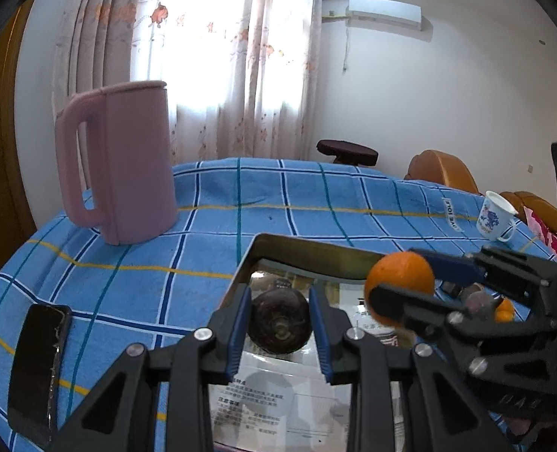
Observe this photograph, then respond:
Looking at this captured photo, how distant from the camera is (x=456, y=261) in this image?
4.35 inches

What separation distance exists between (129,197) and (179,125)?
36.75 inches

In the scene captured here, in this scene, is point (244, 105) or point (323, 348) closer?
point (323, 348)

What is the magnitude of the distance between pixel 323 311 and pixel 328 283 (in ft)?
0.515

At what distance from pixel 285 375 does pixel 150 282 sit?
16.5 centimetres

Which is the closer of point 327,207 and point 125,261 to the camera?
point 125,261

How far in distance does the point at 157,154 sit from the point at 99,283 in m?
0.177

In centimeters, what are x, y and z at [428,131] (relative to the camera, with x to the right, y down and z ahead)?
(159.8, -102.3, 193.1)

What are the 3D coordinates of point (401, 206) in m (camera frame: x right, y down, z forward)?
(0.247, -0.040, 0.414)

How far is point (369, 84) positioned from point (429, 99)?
2.238 ft

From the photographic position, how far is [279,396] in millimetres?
133

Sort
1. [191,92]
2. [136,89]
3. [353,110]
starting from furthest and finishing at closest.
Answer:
1. [353,110]
2. [191,92]
3. [136,89]

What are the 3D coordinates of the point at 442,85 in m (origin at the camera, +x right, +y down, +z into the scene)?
(1.726, -1.510, 1.610)

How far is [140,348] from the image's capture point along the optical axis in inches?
2.44

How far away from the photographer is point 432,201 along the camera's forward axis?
42.2cm

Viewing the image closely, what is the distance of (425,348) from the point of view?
60 millimetres

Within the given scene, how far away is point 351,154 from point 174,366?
83.87 inches

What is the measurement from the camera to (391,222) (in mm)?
381

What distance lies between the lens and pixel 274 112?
1.685 meters

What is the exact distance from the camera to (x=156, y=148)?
0.846 feet

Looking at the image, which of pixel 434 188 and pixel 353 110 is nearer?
pixel 434 188

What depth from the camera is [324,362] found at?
0.232 feet

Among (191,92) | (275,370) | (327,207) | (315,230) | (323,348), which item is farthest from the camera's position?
(191,92)
